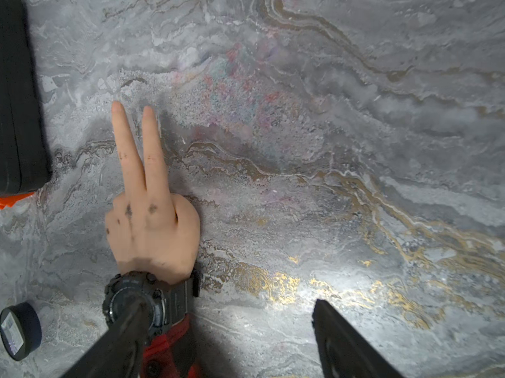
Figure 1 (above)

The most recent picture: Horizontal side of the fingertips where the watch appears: left
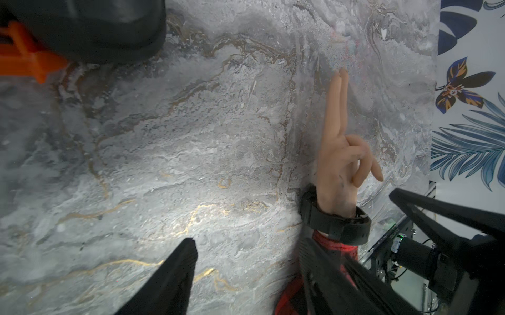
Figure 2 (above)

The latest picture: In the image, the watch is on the right.
